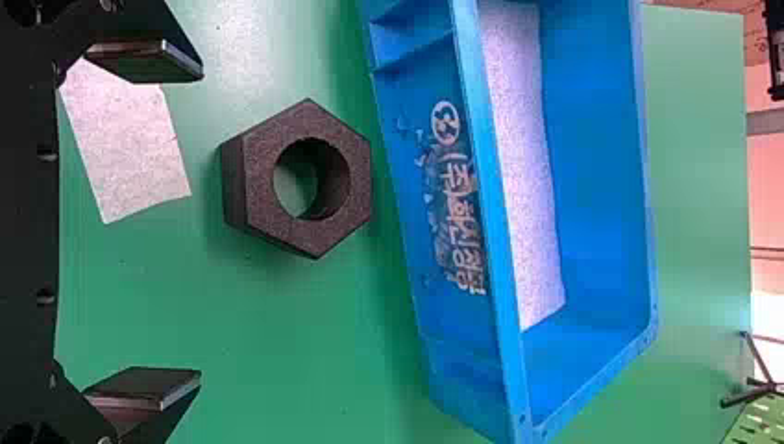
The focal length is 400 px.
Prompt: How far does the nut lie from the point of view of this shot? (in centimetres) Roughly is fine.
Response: 24

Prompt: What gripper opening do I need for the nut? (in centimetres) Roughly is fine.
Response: 9

